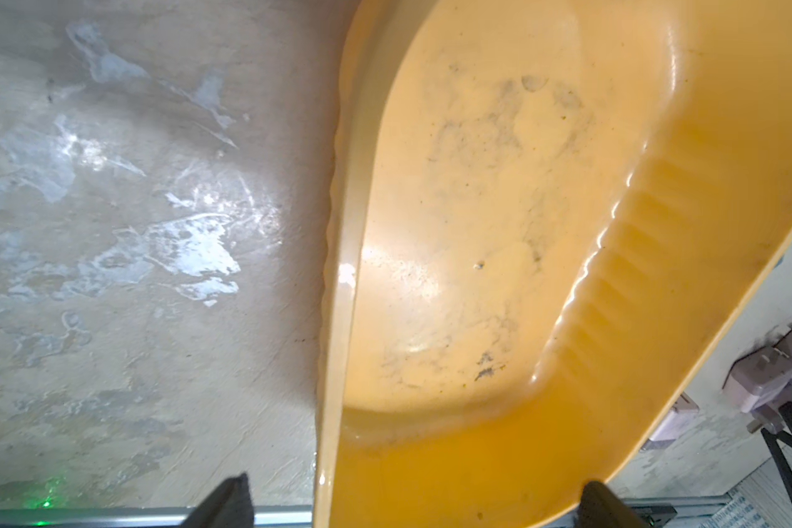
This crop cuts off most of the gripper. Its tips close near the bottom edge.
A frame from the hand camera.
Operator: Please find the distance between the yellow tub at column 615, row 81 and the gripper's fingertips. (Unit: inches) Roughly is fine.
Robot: 6 in.
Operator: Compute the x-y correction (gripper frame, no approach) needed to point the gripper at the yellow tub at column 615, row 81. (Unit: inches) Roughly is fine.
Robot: Right 3 in, up 3 in.
